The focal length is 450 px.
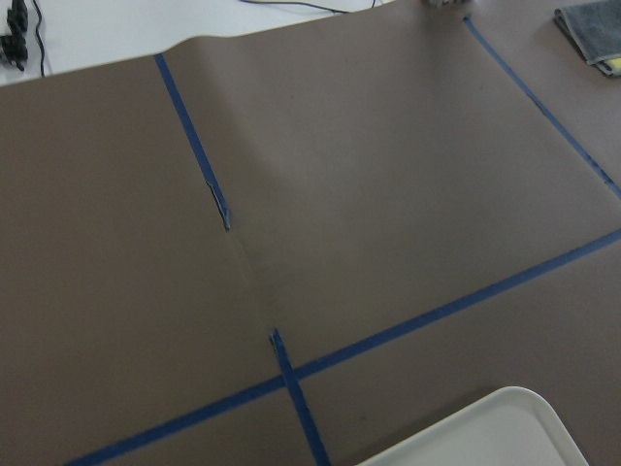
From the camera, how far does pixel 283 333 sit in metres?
0.327

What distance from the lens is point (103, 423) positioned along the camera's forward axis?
0.291 metres

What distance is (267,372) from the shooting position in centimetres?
31.4

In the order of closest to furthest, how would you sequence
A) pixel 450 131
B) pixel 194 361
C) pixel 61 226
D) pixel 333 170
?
pixel 194 361 < pixel 61 226 < pixel 333 170 < pixel 450 131

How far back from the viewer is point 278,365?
0.317 metres

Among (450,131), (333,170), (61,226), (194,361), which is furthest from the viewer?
(450,131)

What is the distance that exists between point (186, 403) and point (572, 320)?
0.300 meters

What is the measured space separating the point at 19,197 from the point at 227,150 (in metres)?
0.166

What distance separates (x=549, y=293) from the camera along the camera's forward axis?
0.365m

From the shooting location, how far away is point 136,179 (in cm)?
36.9

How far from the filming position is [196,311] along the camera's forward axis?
0.328 meters

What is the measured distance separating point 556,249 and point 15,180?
0.449m

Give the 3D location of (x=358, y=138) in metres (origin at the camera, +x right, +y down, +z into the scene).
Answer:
(0.044, -0.089, 0.414)

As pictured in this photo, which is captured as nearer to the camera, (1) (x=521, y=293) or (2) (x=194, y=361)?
(2) (x=194, y=361)

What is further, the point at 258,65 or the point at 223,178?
the point at 258,65

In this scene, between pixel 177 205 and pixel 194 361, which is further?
pixel 177 205

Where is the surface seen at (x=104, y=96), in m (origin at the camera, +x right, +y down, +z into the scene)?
(-0.185, -0.125, 0.404)

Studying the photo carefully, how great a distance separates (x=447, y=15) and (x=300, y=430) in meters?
0.461

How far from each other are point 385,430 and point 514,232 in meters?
0.200

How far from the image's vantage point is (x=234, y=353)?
317 mm

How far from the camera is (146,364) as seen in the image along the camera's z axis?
30.9 centimetres

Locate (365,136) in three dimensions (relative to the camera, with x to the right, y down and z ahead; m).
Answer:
(0.050, -0.092, 0.416)

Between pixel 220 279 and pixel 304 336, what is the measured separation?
0.249 feet
